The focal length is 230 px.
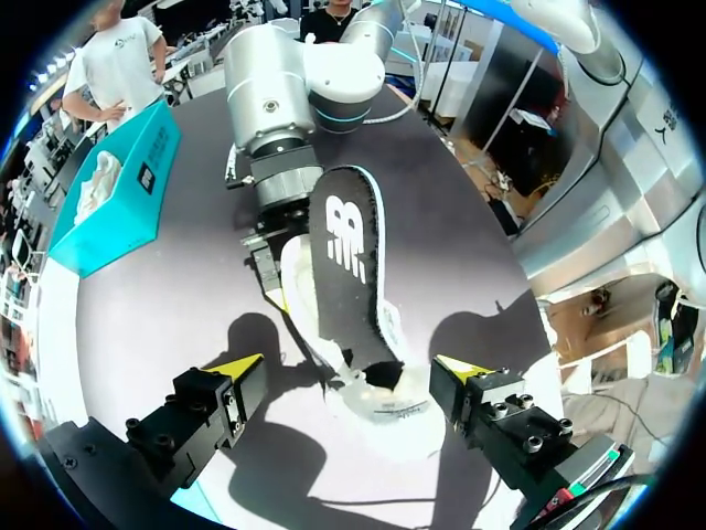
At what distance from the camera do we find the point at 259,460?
0.712 ft

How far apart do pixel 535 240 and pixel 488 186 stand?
116.9 cm

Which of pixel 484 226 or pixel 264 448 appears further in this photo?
pixel 484 226

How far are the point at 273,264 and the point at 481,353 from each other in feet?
1.030

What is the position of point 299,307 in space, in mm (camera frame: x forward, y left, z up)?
(207, 47, -34)

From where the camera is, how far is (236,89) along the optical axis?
0.179 meters

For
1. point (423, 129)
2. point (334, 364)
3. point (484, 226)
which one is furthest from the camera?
point (423, 129)

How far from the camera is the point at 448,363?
9.1cm

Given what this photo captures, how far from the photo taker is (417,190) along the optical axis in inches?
15.59

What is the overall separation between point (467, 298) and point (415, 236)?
0.127 m

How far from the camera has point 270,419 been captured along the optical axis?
244 mm

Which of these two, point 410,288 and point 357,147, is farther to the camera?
point 357,147

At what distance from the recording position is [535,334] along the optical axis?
0.308 metres

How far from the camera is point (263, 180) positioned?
6.94 inches

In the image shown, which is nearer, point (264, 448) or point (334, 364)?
point (334, 364)

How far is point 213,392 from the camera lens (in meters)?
0.060

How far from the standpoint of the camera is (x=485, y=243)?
36.6 cm

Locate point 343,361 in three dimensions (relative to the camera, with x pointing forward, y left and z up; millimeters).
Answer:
(191, 6, -78)

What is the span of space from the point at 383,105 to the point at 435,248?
0.444 metres

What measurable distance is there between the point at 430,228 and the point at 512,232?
83.8 centimetres

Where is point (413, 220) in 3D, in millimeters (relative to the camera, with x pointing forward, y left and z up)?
(369, -103, 83)

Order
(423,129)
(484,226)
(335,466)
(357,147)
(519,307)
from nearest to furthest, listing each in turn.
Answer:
(335,466), (519,307), (484,226), (357,147), (423,129)

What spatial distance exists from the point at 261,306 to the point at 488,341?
13.23 inches
